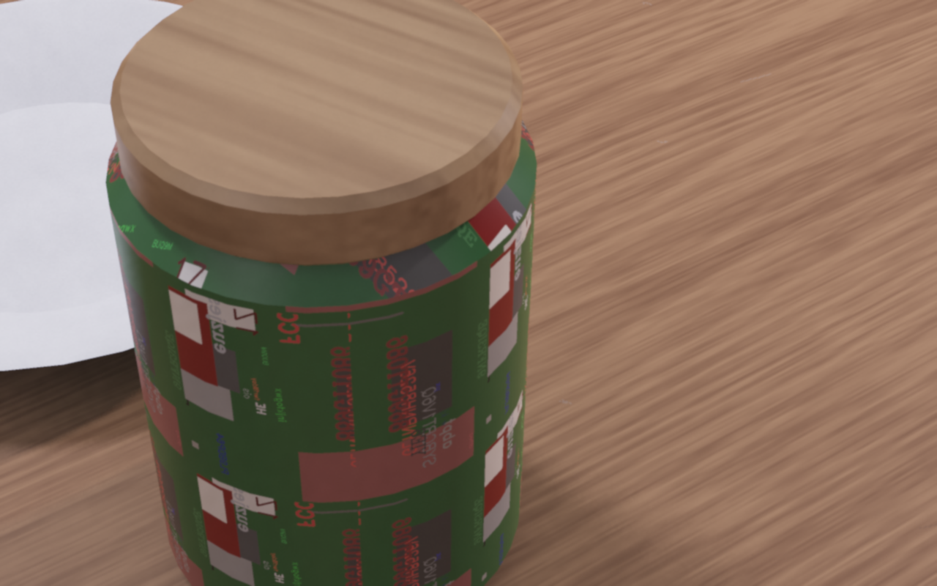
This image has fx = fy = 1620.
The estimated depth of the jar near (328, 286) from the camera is 11 inches.
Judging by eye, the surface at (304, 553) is 13 inches from the camera.
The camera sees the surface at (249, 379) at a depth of 12 inches.
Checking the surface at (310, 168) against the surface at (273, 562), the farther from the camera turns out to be the surface at (273, 562).
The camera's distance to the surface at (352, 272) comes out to 11 inches.
